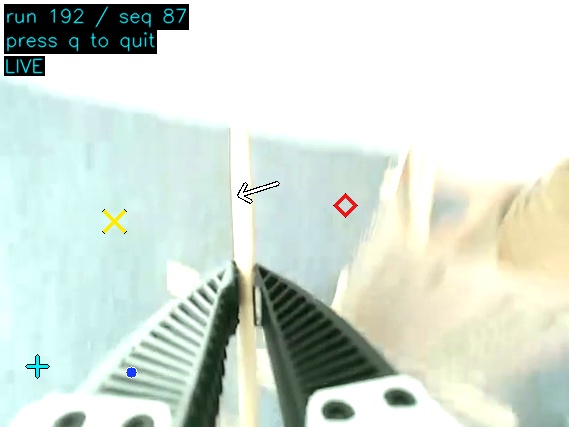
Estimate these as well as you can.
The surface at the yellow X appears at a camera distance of 31.4 centimetres.
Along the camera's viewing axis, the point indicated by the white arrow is 13.9 centimetres out.
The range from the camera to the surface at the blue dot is 8.1 centimetres.
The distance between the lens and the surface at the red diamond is 35.5 centimetres.
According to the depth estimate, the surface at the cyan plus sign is 26.9 centimetres from the camera.
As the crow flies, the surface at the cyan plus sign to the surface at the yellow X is 11.0 centimetres.
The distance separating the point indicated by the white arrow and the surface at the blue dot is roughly 7.1 centimetres.
